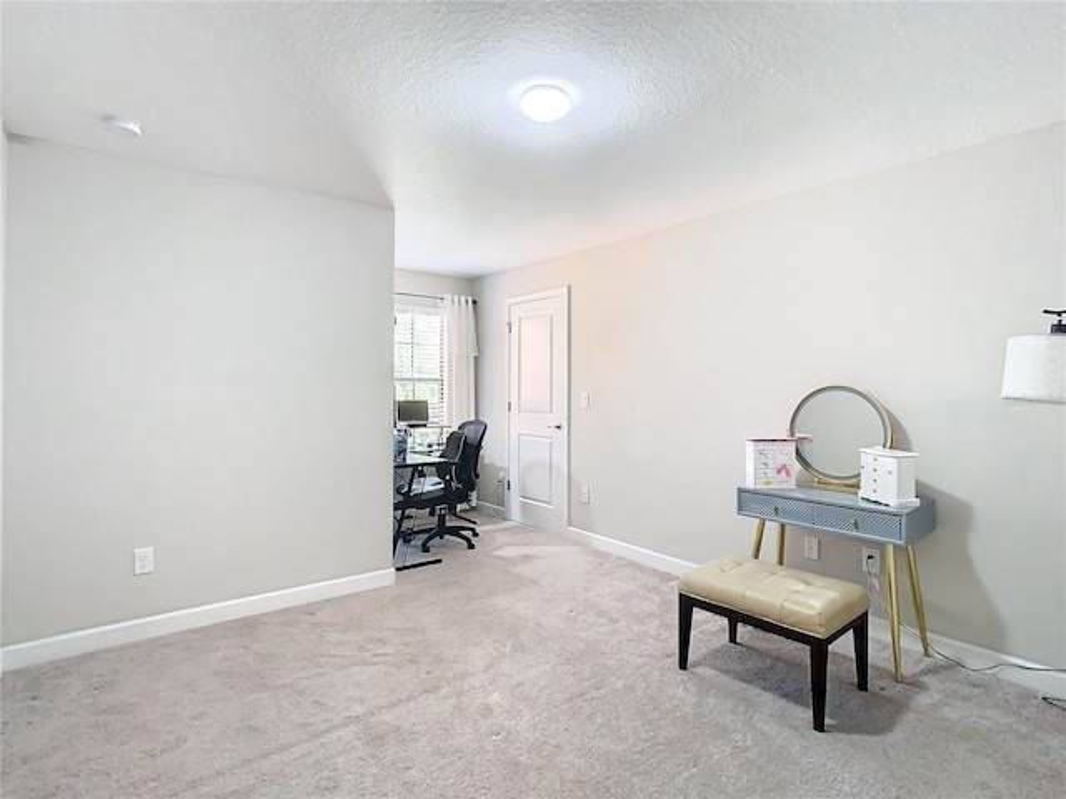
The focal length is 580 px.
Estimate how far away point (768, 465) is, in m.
3.016
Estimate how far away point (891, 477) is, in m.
2.598
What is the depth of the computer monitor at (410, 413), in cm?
537.1
